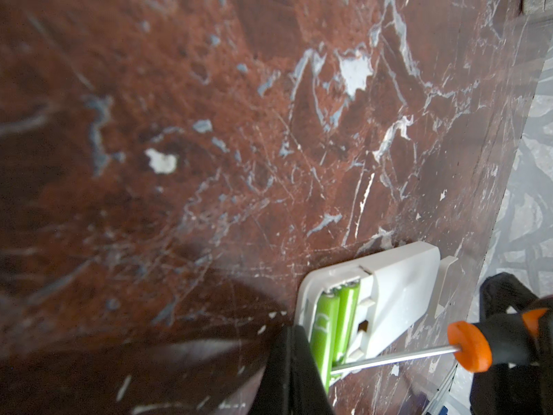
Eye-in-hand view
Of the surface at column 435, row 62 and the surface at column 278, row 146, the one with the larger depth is the surface at column 435, row 62.
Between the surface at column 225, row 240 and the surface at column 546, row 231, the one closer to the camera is the surface at column 225, row 240.
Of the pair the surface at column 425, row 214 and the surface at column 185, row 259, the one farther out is the surface at column 425, row 214.
